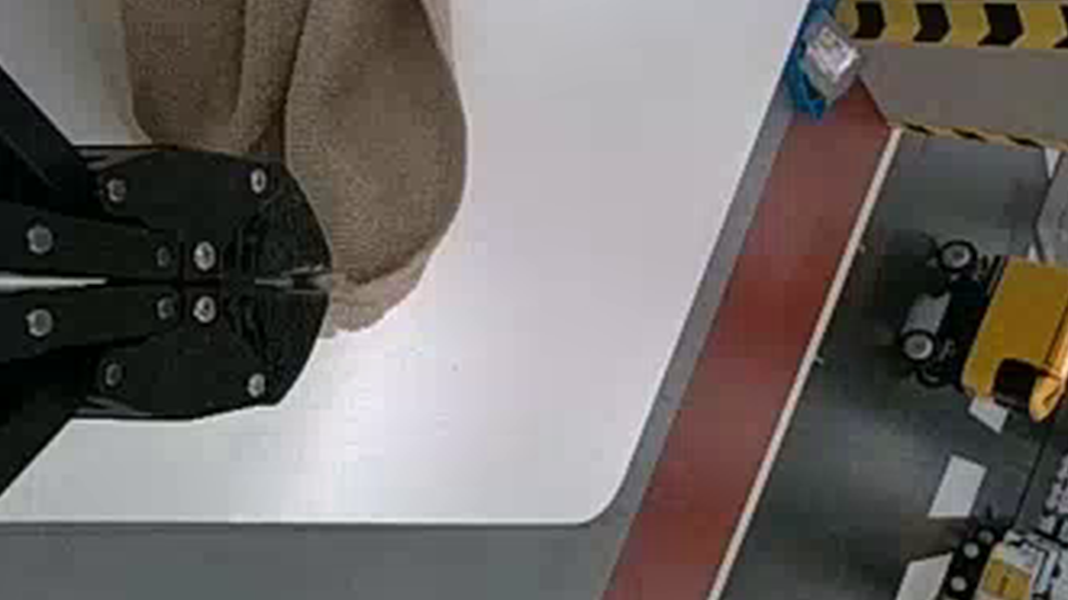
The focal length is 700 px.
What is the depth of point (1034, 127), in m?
2.387
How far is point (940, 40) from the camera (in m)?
2.074
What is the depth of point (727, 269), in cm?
223.1
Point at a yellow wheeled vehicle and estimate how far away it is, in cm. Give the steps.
Location: (992, 340)
Edge pixels: (974, 394), (1018, 258)
Apparent size = sqrt((1018 - 974)^2 + (394 - 258)^2) = 143 px
Actual size: about 73.3 cm
Distance = focal length * actual size / apparent size = 700 * 73.3 / 143 = 358.8 cm
